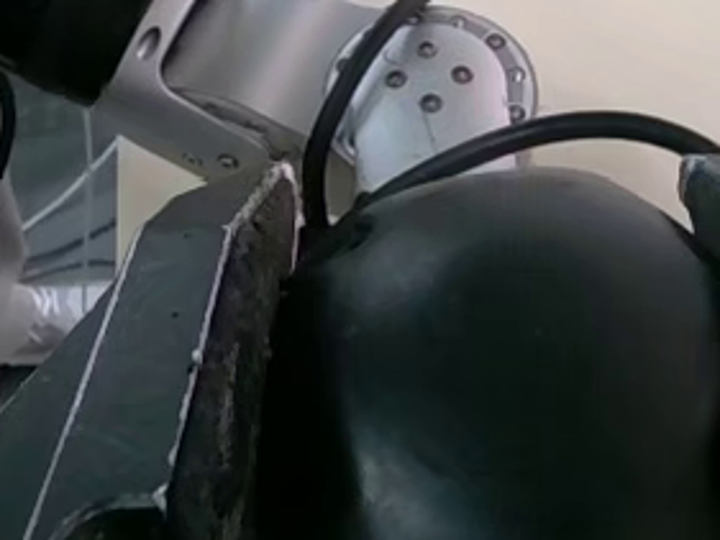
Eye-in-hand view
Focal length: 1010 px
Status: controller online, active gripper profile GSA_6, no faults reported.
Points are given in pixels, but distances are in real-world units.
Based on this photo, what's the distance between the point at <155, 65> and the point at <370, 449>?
20.5 centimeters
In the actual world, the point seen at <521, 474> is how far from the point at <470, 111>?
19.0 centimeters
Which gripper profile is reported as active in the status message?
GSA_6
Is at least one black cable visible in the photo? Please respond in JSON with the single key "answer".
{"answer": "yes"}
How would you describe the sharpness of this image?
Somewhat soft and blurry
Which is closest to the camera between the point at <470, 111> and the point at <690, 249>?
the point at <690, 249>
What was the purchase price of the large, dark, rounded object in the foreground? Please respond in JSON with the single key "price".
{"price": "cannot be determined from the photo"}
